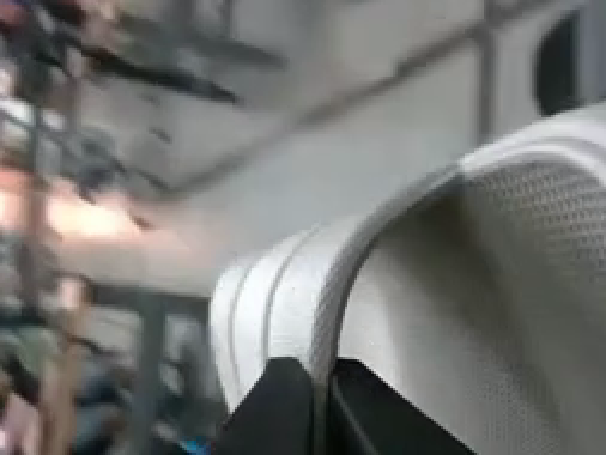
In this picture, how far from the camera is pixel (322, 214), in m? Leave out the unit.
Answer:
3.010
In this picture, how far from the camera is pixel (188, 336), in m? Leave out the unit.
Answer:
3.240
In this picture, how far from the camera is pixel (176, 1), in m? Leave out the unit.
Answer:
3.378
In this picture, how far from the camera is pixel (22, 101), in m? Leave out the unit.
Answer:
4.532
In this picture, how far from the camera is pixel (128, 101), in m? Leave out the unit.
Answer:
5.043
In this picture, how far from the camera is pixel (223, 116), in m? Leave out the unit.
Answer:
4.208
